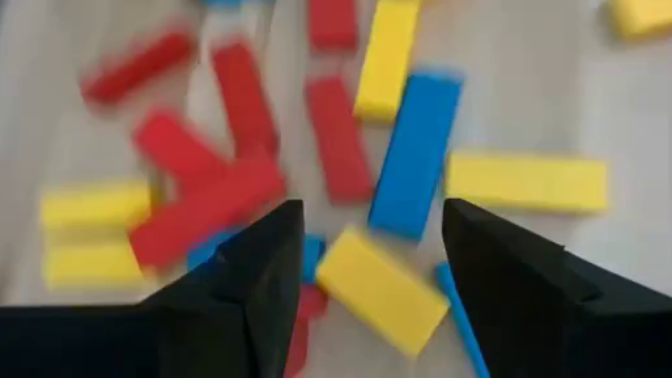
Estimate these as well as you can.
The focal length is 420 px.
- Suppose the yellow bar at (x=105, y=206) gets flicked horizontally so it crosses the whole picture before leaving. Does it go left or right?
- right
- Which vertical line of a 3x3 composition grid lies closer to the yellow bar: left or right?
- left
